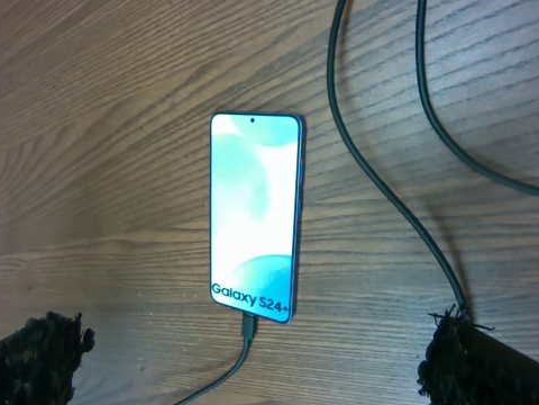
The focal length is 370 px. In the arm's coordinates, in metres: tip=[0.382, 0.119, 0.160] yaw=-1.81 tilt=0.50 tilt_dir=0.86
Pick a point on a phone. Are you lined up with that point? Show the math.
Phone: at (257, 138)
Going straight down, the gripper lands at: (371, 206)
Gap right in the picture ≈ -0.081 m
Gap up in the picture ≈ 0.043 m
Picture right, in the arm's axes = (cos(yaw), sin(yaw)) = (cos(-1.81), sin(-1.81)) = (-0.237, -0.972)
Picture up, in the arm's axes = (-sin(yaw), cos(yaw)) = (0.972, -0.237)
Move = gap right × picture right + gap up × picture up = -0.081 × (-0.237, -0.972) + 0.043 × (0.972, -0.237) = (0.061, 0.069) m
Goal = tip + move = (0.382, 0.119) + (0.061, 0.069) = (0.443, 0.188) m
Distance to move = √(0.061² + 0.069²) = 0.092 m
Lined up (within 0.02 m)? 0.092 ≥ 0.02, so no
